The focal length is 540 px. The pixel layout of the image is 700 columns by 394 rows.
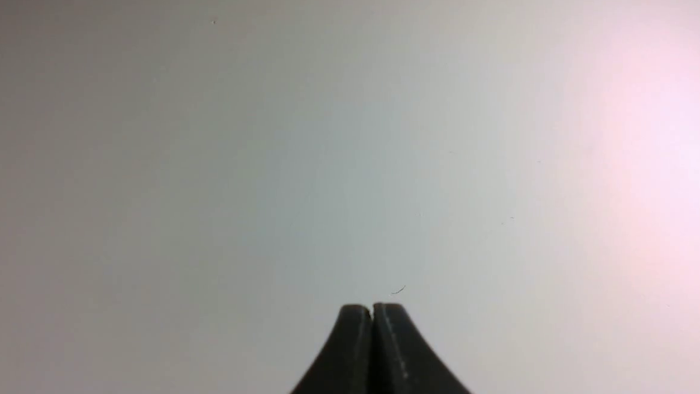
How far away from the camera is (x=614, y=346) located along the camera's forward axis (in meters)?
0.375

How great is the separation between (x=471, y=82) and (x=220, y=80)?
184 millimetres

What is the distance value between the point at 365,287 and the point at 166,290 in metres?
0.130

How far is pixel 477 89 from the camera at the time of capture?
0.408 m

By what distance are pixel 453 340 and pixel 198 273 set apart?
0.175 m

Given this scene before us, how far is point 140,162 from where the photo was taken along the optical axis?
0.373 m

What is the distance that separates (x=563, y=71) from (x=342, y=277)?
0.230m

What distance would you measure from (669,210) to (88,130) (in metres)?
0.417

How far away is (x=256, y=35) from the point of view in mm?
401

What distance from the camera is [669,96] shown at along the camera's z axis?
1.378 feet

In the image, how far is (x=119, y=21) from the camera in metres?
0.394

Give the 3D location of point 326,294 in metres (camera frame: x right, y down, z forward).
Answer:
(-0.016, 0.065, 0.364)

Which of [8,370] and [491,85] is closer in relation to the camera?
[8,370]

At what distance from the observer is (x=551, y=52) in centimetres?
42.0

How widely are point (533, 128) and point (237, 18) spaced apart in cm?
23.3

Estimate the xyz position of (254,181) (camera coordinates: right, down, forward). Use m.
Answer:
(-0.066, -0.010, 0.377)

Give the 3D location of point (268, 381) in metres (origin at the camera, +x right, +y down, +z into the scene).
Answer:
(-0.052, 0.118, 0.347)

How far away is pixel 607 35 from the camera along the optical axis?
0.427m

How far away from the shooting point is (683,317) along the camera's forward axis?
384 mm
